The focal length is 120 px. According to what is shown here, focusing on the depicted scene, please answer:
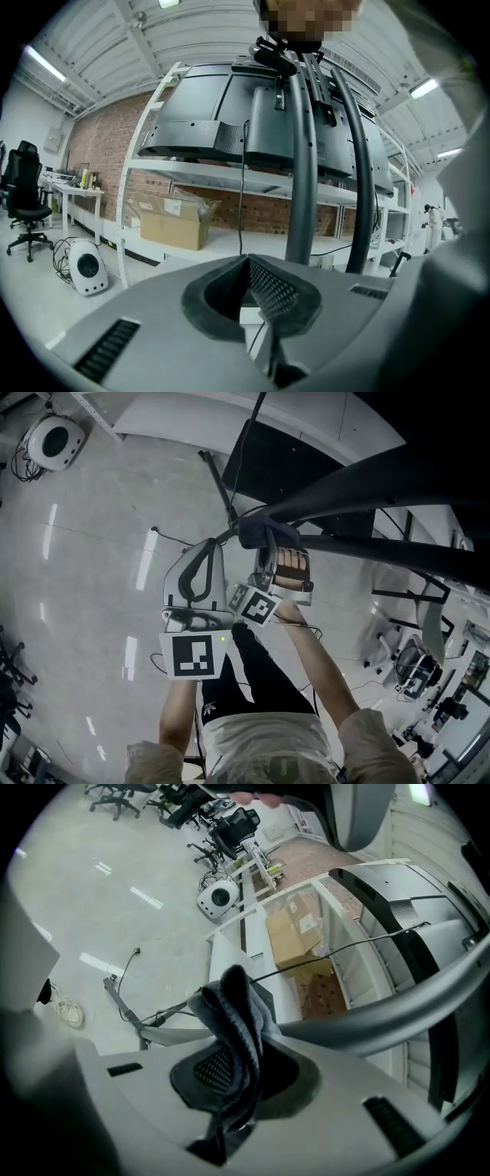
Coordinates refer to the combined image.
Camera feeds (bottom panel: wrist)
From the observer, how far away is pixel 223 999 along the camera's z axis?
0.249 ft

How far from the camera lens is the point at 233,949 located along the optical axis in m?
1.09

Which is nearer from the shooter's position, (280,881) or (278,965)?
(278,965)

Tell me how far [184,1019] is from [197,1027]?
113 millimetres

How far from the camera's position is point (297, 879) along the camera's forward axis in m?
1.65

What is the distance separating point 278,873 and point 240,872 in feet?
2.36

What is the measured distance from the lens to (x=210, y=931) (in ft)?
3.78

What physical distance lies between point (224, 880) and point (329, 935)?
1092mm

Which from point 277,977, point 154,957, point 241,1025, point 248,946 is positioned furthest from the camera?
point 248,946

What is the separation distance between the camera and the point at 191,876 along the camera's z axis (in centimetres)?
108.1

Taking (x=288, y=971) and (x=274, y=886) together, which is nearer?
(x=288, y=971)

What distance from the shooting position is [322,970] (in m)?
0.52

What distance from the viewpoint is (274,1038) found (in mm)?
87

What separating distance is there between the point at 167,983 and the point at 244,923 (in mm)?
1602

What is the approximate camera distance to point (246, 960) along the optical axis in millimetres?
1281

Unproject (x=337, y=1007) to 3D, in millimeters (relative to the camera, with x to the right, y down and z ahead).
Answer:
(759, 260, 823)

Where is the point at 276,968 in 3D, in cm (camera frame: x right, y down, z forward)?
(13.9, -4.0, 54.2)
